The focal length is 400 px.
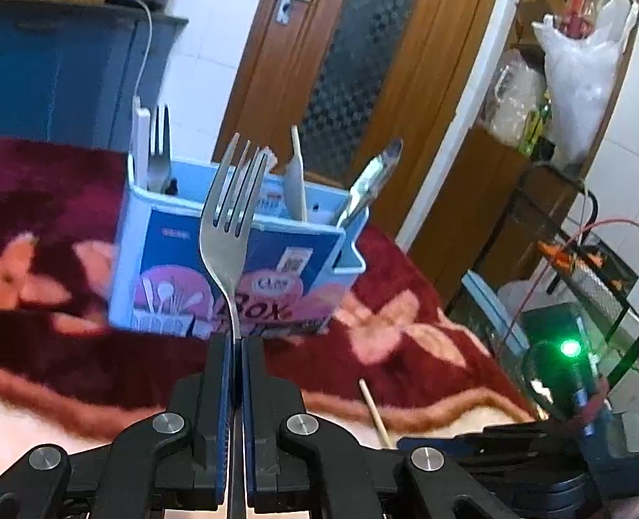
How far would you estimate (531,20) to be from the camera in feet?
3.51

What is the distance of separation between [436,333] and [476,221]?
896mm

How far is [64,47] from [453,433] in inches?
39.12

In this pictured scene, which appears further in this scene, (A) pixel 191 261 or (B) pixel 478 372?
(B) pixel 478 372

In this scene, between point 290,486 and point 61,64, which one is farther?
point 61,64

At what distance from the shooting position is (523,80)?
1.15 meters

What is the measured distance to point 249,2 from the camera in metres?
1.28

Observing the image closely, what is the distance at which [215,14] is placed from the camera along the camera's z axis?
1.29m

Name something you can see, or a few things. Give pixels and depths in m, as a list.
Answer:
- fork [232, 213]: 0.150 m
- utensil box [178, 265]: 0.232 m

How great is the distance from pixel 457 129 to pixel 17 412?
1.66 metres

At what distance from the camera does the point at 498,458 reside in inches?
7.19

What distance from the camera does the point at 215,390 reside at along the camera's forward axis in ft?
0.29

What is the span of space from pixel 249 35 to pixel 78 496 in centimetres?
157.0

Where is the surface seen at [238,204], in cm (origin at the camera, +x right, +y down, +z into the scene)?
(-3.2, -2.2, 15.4)

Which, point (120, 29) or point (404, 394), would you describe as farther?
point (120, 29)

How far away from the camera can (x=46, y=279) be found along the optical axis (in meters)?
0.26

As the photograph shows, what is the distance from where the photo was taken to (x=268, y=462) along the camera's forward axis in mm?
73

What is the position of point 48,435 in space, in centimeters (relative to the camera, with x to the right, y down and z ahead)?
(-14.0, 9.9, 16.3)
